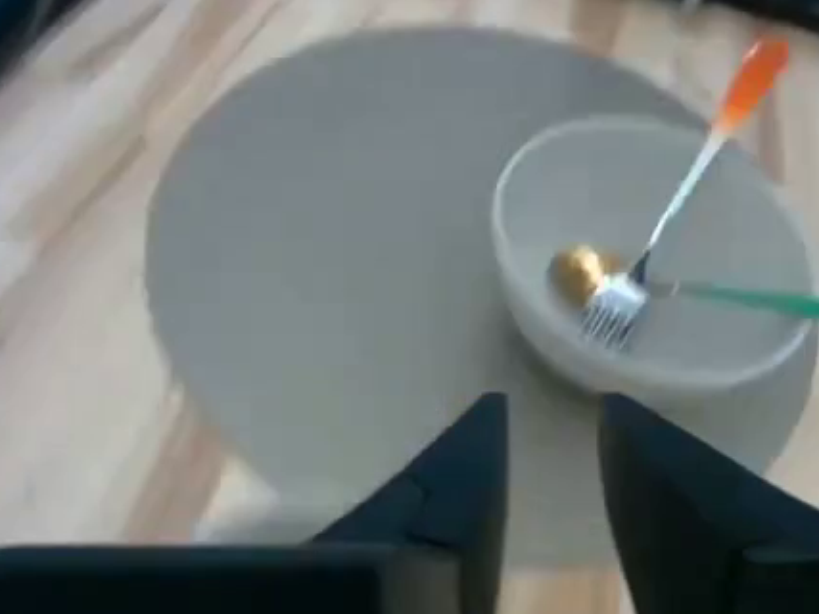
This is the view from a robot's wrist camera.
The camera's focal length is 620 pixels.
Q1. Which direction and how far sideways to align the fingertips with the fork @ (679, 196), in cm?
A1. 8.1 right

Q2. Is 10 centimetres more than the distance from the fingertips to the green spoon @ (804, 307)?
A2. no

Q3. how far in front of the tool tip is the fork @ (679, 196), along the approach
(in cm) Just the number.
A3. 22.6

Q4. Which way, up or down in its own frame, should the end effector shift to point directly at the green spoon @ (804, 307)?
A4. down

